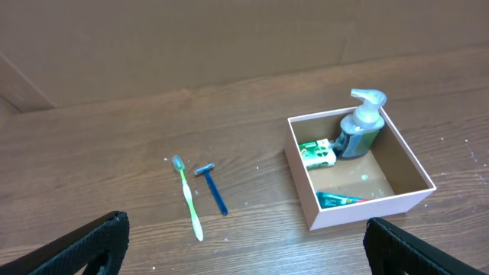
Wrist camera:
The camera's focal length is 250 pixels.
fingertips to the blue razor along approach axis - 14.5 in
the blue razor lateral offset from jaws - left 3.4 in
